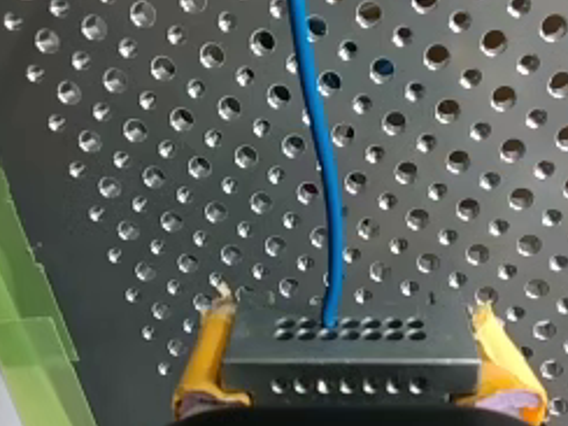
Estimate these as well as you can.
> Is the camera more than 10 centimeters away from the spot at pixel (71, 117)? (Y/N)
Y.
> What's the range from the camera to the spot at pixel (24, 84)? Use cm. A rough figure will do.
Looks like 28 centimeters.
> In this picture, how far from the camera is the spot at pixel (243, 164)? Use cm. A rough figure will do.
28 centimeters or so.
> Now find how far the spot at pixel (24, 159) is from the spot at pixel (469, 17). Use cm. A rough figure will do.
It's about 18 centimeters.
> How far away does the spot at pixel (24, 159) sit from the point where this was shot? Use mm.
Roughly 297 millimeters from the viewpoint.
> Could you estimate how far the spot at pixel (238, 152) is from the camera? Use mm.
279 millimeters or so.
